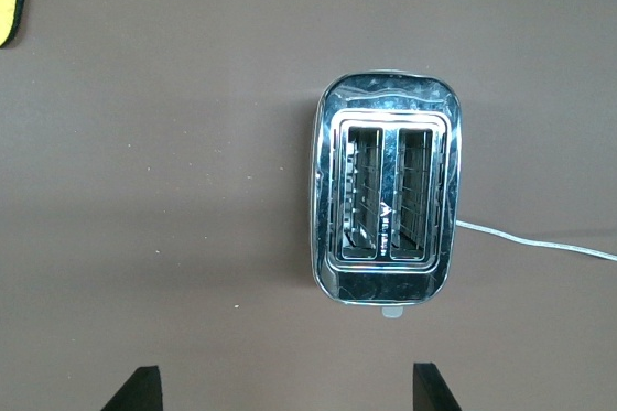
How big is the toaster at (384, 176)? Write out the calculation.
Physical span ≈ 24.3 cm
Opposite edges: (378, 304), (390, 72)
Apparent span = √((390 - 378)² + (304 - 72)²) = 232 px
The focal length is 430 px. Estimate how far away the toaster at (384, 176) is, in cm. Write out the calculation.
Distance from the camera = focal length × physical span / apparent span = 430 × 24.3 / 232 = 45.0 cm
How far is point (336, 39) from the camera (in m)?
0.591
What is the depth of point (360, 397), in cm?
67.5
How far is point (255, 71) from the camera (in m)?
0.593
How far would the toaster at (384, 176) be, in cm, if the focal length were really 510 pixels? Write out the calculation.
Distance from the camera = focal length × physical span / apparent span = 510 × 24.3 / 232 = 53.4 cm
